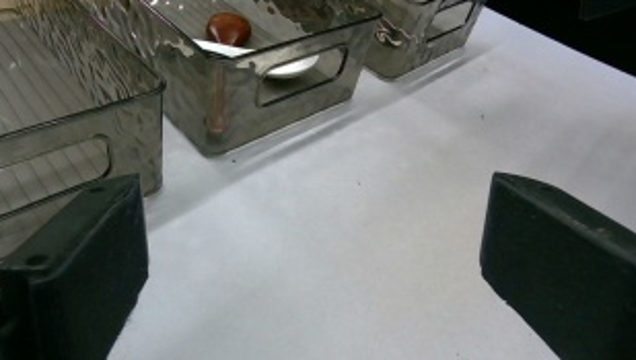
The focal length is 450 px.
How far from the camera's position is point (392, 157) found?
341 millimetres

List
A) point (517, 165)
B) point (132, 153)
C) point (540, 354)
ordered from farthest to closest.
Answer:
1. point (517, 165)
2. point (540, 354)
3. point (132, 153)

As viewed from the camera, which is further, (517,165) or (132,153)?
(517,165)

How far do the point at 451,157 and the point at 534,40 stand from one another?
0.981 ft

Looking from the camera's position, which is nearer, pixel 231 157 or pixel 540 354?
pixel 540 354

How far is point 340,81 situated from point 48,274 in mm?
306

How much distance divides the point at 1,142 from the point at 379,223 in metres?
0.211

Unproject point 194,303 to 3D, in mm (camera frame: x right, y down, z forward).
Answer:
(-63, 63, 223)

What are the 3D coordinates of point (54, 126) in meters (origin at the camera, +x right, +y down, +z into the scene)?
(-0.114, -0.023, 0.183)

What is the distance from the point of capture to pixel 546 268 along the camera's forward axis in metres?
0.082

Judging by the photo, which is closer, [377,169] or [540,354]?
[540,354]

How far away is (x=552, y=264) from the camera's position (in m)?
0.080

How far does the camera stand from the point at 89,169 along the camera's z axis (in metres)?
0.259

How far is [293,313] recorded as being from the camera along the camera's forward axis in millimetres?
233

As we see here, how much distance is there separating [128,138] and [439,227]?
0.200 m

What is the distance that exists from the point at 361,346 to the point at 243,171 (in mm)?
132

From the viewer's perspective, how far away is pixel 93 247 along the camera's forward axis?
0.071 m

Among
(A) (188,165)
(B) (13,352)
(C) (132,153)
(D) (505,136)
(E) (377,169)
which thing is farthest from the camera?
(D) (505,136)

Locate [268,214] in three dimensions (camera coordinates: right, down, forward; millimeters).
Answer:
(-31, 21, 275)

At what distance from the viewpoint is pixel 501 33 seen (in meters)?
0.553

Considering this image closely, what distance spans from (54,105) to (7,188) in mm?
79

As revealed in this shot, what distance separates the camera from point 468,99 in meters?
0.425

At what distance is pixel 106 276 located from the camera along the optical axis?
0.076 meters
